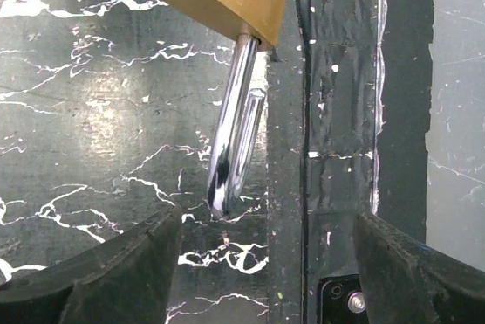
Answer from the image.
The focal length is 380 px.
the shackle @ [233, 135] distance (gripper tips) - 4.3 cm
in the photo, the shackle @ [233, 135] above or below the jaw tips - above
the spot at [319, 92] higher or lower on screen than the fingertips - higher
